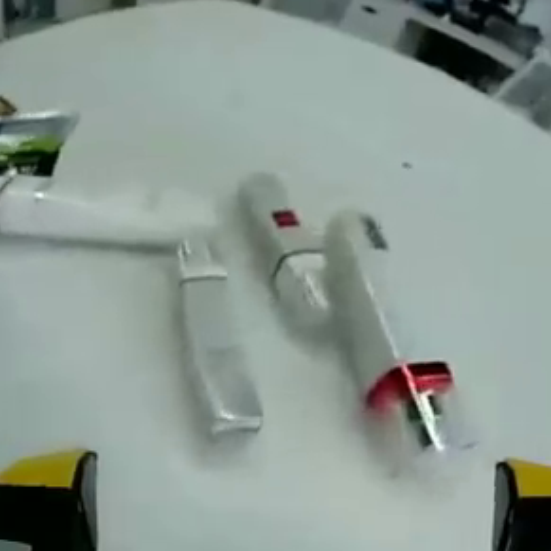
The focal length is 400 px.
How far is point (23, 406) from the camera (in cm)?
16.3
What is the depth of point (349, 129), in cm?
43.3
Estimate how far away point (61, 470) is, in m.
0.083
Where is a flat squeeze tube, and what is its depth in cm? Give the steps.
Position in the image: (216, 351)
Endpoints: (185, 342), (236, 329)
Size in the image = √((236 - 185)² + (342 - 329)²) = 53 px
Actual size ≈ 2.5 cm
Distance = focal length · actual size / size in the image = 400 · 2.5 / 53 = 18.9 cm
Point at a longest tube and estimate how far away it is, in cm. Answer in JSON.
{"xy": [74, 213], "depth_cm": 23.1}
